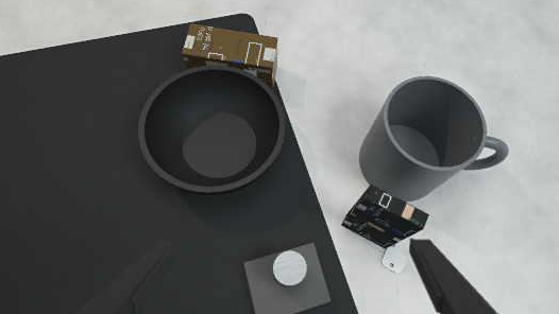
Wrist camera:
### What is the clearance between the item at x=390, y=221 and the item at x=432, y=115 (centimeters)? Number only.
3

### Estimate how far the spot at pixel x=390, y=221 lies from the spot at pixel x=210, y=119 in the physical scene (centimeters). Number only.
20

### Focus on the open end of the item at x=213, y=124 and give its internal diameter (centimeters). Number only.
11

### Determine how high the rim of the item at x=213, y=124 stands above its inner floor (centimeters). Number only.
4

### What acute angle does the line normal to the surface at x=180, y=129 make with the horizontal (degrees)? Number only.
48

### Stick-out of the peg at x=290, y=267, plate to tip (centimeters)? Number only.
3

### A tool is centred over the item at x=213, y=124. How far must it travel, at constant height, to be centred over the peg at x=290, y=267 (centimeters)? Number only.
14

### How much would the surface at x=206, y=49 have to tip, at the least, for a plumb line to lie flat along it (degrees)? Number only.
90

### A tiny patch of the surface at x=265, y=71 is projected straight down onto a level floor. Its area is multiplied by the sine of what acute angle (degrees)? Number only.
1

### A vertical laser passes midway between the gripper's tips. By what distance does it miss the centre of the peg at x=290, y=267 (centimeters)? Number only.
1

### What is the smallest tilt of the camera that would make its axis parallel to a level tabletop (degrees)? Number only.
67

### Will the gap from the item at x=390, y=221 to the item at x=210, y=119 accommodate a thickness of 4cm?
yep

